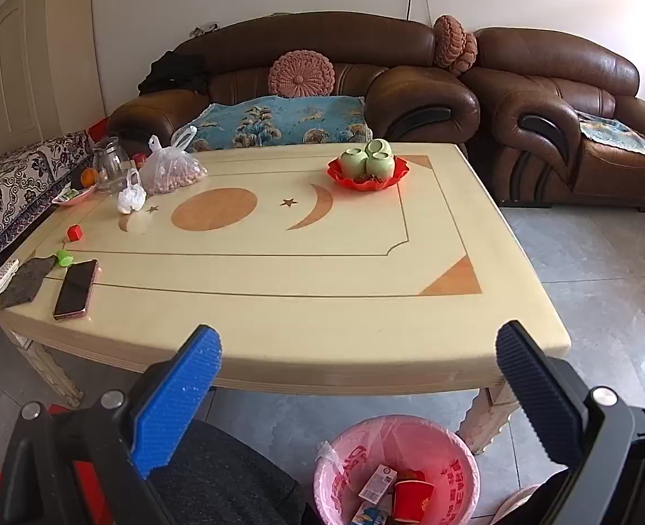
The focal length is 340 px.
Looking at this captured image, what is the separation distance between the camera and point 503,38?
1500 mm

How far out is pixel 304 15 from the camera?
5.438ft

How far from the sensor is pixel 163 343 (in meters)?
0.458

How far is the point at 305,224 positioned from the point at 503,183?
1211mm

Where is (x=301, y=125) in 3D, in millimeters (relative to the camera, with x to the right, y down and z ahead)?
(-101, -589, 1397)

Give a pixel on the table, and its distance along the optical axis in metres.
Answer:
(305, 319), 0.481 metres

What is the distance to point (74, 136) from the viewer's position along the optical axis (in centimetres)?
162.2

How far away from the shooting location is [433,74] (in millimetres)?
1419

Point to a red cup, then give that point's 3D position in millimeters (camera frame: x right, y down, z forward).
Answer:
(413, 499), at (162, 474, 543)

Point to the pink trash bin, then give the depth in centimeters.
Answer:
[447, 473], 51.4 centimeters

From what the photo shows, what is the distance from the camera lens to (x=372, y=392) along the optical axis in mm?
450

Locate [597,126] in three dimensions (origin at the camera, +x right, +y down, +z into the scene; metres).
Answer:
(1.433, -0.692, 1.255)

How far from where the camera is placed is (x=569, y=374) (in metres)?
0.078

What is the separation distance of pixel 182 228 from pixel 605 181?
1826mm

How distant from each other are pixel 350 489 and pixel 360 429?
0.182 meters

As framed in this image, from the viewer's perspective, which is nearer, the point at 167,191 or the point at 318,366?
the point at 318,366

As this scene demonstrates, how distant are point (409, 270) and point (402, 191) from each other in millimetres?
275

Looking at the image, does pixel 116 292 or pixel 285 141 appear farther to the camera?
pixel 285 141

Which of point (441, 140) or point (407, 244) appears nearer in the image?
point (407, 244)

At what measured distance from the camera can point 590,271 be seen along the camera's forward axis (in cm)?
109.6
